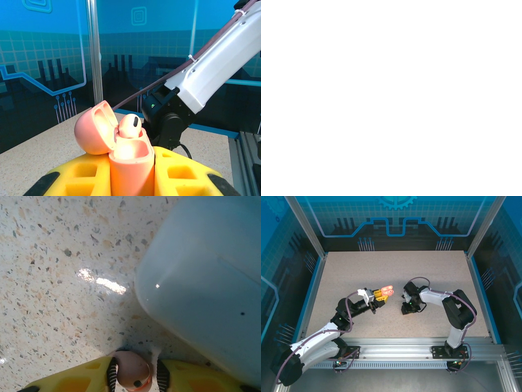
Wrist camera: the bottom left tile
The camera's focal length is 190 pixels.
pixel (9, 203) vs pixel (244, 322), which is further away Pixel (9, 203).
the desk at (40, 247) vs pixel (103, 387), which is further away The desk at (40, 247).
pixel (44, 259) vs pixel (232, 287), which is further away Pixel (44, 259).
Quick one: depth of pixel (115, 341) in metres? Around 0.095m.
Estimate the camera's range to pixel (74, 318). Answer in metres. Around 0.099m.
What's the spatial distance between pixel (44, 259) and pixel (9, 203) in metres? Around 0.028m.
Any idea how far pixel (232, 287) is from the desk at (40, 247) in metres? Around 0.082m.
